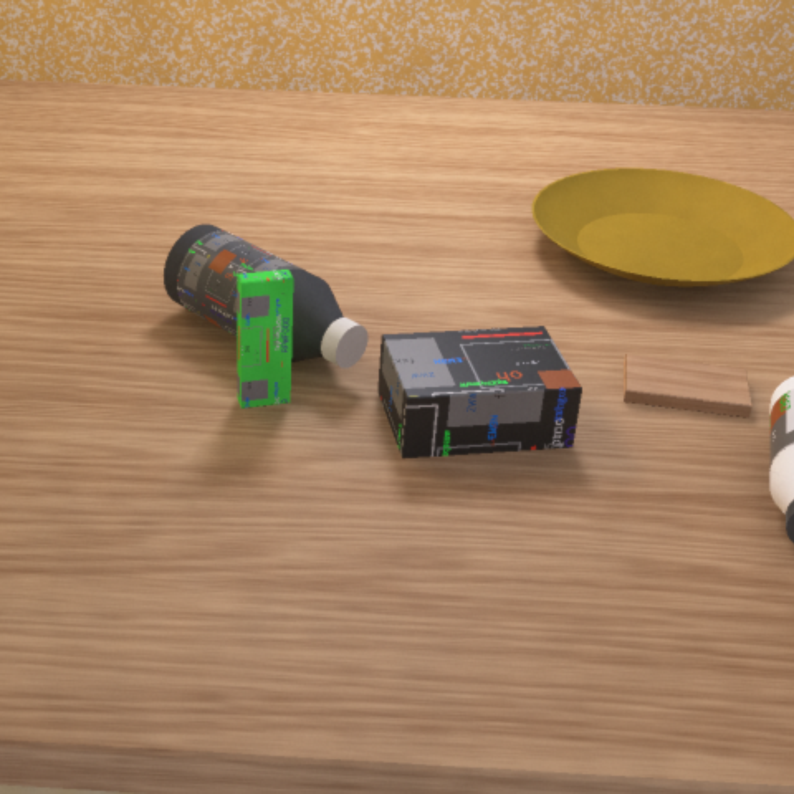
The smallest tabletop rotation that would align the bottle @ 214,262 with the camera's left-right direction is 42 degrees.
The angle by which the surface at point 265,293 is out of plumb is 0 degrees.
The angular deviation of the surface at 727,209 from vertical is 59 degrees.
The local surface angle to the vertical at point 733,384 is 90 degrees.
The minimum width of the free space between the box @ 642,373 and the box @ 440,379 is 4.9 centimetres.
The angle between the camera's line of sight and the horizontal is 32 degrees.
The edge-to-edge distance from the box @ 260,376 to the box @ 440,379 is 5.8 centimetres.
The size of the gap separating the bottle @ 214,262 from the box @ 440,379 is 1.7 centimetres.
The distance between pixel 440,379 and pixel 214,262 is 19.1 centimetres.
